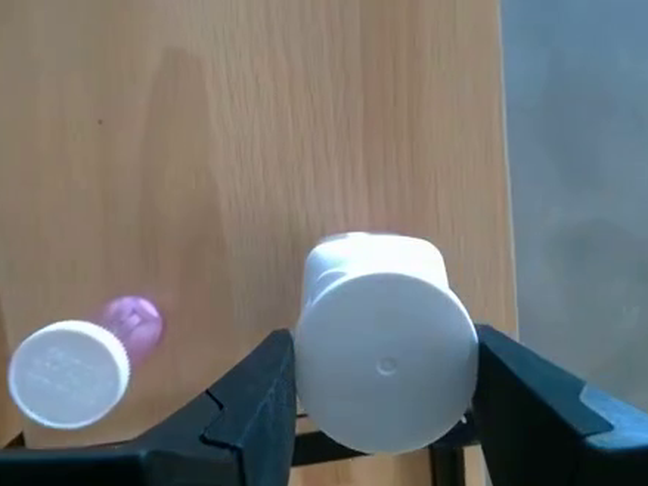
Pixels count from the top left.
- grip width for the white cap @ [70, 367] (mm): 27
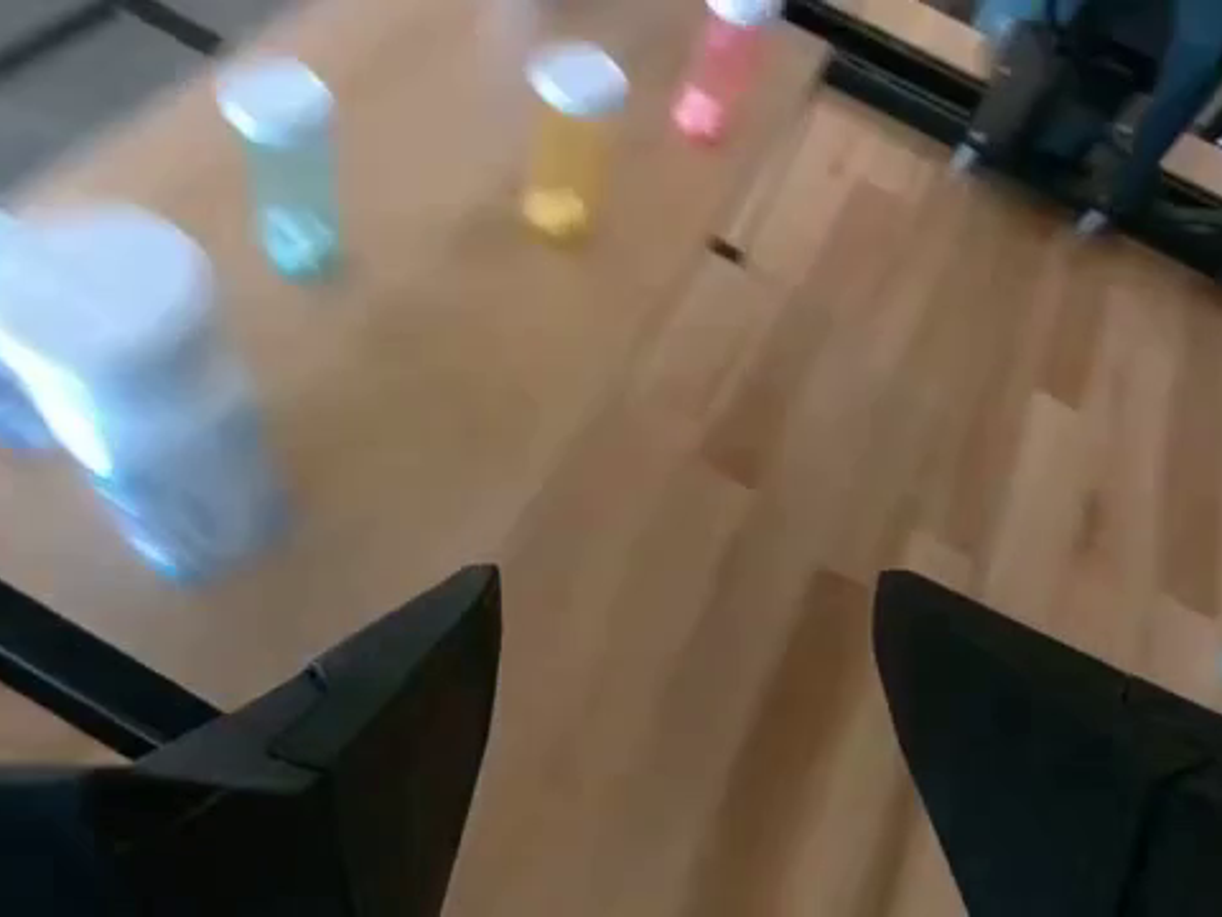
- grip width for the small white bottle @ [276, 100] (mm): 24
